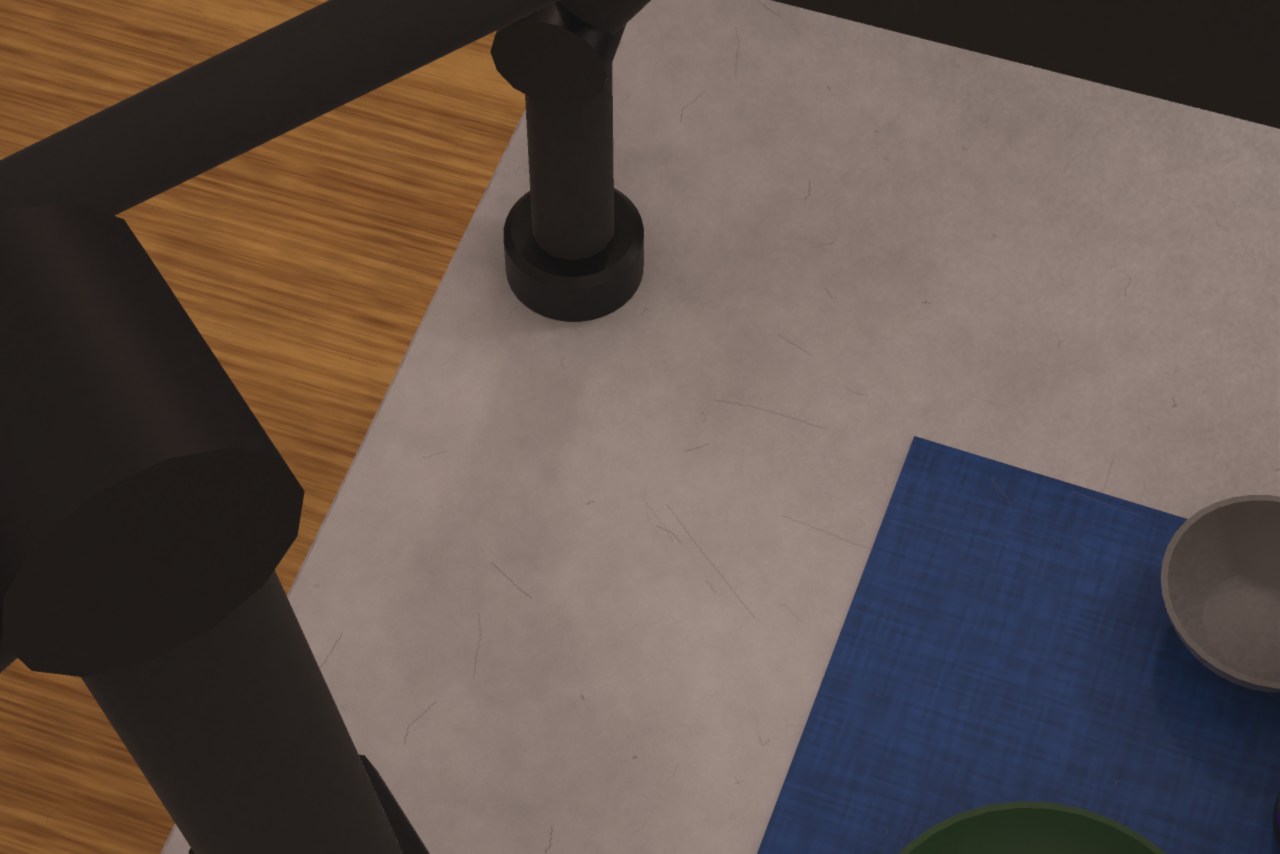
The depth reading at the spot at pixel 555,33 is 108cm.
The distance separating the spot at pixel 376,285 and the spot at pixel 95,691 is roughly 142cm.
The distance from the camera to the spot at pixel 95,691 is 71cm.
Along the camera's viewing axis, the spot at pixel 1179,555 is 114cm out.
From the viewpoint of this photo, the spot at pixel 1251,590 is 115cm away.
